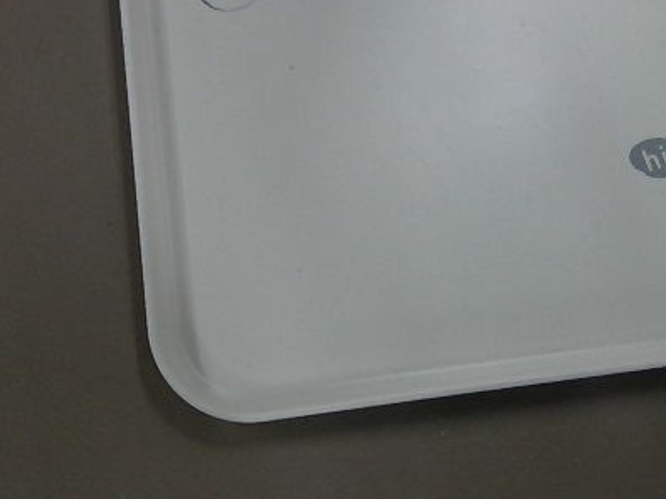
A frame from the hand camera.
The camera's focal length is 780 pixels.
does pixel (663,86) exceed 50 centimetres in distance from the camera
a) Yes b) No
b)

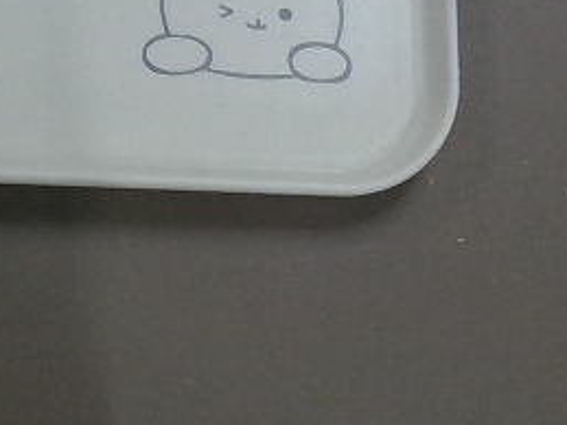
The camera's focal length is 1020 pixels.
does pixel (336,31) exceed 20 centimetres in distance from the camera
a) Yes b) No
a)

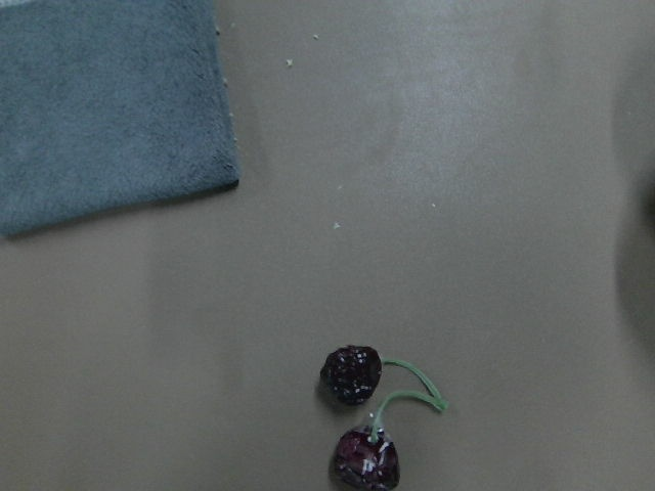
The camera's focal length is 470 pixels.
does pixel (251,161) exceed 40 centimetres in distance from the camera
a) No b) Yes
a)

